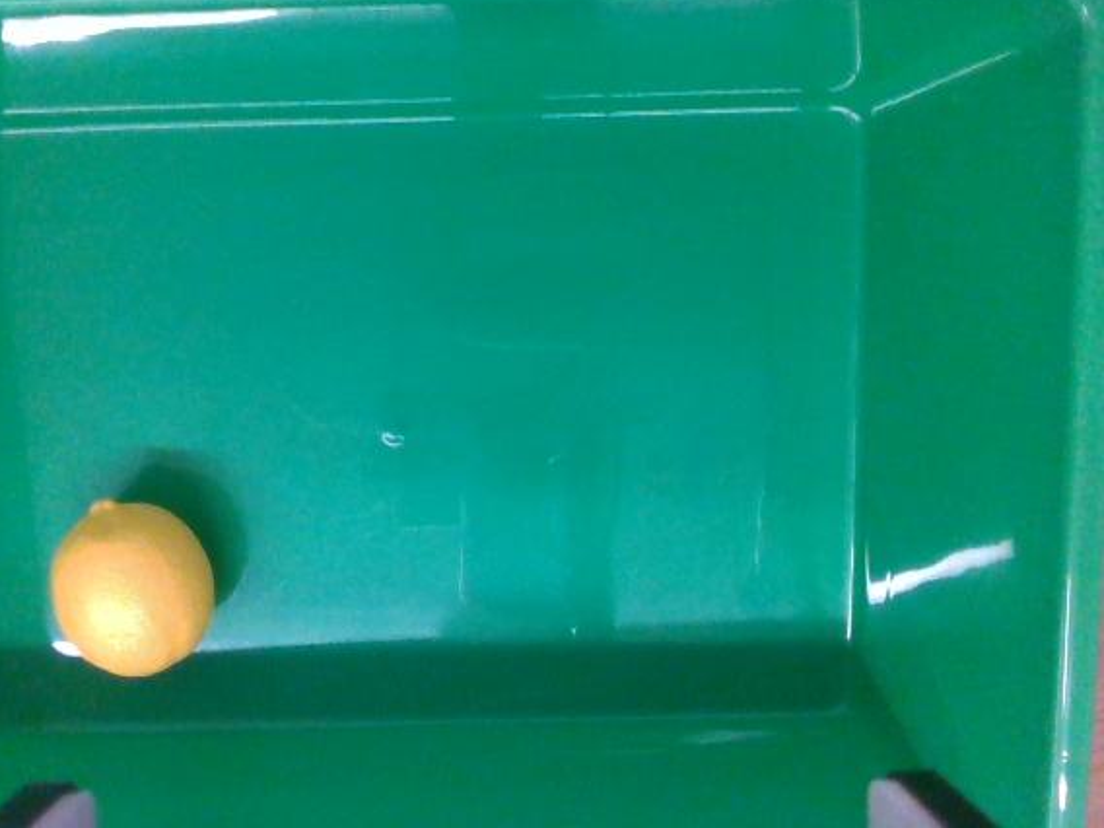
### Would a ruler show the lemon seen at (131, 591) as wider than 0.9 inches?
yes

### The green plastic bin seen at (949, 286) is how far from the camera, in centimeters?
I'd estimate 36.9 centimeters.

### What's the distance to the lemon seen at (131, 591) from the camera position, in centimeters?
I'd say 40.3 centimeters.

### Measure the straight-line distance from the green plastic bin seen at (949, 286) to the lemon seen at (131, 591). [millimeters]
Roughly 283 millimeters.

